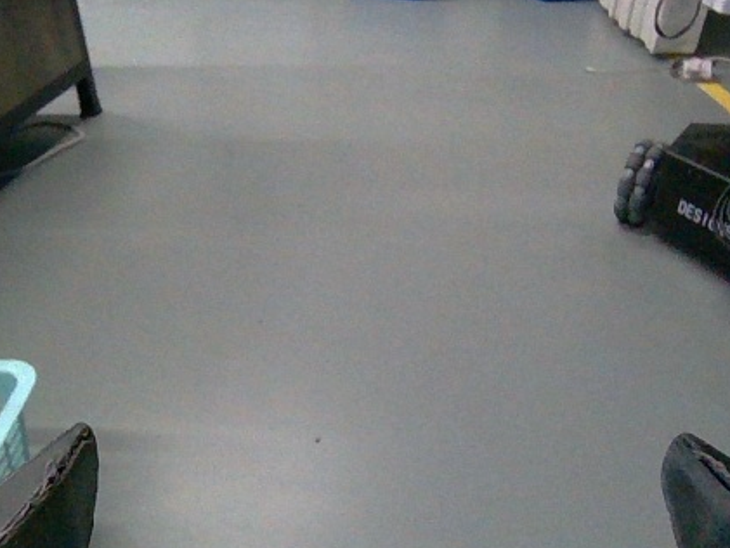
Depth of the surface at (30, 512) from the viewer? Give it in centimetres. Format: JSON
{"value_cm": 7.5}
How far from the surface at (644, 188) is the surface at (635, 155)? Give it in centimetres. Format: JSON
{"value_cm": 6.8}
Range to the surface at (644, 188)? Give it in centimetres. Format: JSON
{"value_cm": 119.7}
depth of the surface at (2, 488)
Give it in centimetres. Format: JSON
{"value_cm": 7.6}
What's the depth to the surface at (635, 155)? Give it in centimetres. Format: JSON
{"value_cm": 122.8}
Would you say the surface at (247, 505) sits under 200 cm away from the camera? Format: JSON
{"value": true}
